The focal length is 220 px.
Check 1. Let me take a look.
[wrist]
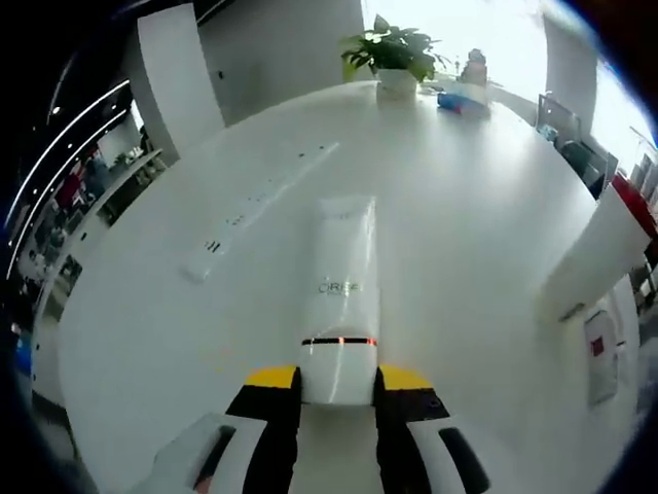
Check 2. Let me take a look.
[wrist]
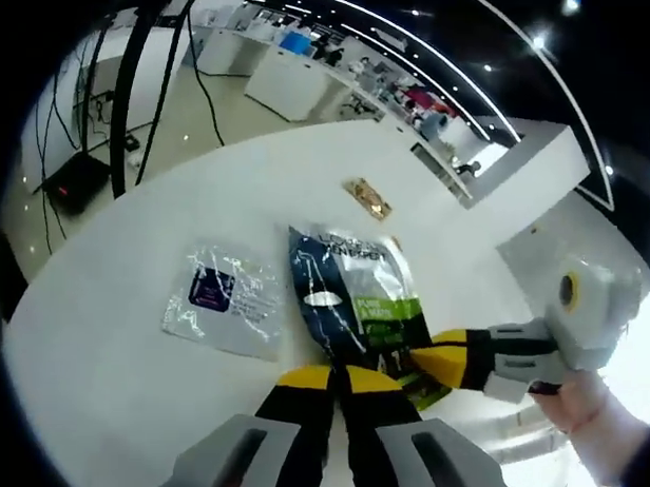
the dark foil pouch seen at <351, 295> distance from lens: 139 mm
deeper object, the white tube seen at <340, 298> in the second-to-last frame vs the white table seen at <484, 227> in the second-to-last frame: the white table
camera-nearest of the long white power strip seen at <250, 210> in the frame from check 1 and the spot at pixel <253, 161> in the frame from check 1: the long white power strip seen at <250, 210> in the frame from check 1
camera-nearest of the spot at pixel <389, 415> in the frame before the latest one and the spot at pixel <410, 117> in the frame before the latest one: the spot at pixel <389, 415> in the frame before the latest one
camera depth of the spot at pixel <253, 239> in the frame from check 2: 143 mm
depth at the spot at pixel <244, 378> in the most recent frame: 88 mm
